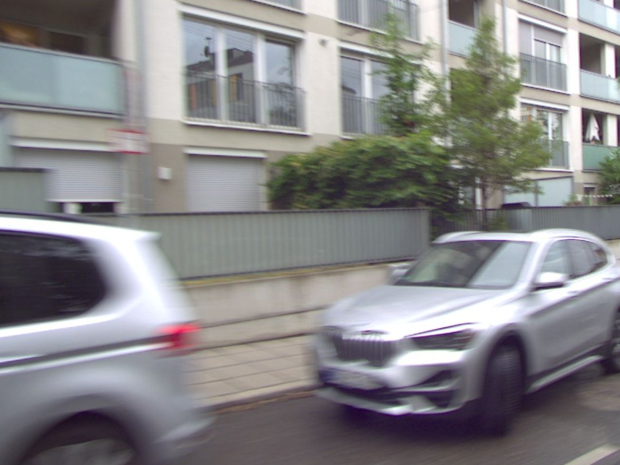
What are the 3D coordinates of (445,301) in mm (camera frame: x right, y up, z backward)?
(1109, -544, -4549)

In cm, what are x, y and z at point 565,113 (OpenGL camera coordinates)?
(958, 429, -2034)

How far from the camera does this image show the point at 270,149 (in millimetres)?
13151

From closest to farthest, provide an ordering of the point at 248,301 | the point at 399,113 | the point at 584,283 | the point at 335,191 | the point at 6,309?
the point at 6,309 → the point at 584,283 → the point at 248,301 → the point at 335,191 → the point at 399,113

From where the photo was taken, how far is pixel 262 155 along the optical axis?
1326cm

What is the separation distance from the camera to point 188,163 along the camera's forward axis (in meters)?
12.3

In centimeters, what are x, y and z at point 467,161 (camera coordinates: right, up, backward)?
(352, 152, -1239)

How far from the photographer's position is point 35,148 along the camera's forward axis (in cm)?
1096

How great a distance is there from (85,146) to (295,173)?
13.0 ft

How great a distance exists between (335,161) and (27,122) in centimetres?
542

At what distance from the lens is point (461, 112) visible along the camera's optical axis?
12206mm

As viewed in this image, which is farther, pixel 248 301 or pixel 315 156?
pixel 315 156

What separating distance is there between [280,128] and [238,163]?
4.14 ft

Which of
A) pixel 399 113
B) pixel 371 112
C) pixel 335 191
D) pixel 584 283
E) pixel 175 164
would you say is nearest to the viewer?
pixel 584 283

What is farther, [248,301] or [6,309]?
[248,301]

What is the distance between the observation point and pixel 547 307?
4776 millimetres

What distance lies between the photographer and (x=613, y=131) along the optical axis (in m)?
22.0

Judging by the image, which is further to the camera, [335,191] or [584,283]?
[335,191]

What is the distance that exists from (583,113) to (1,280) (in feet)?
71.7

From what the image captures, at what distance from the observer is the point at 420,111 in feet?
41.3

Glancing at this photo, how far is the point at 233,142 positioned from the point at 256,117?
1046 millimetres

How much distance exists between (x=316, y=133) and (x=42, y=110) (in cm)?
577

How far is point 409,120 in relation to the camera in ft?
42.9
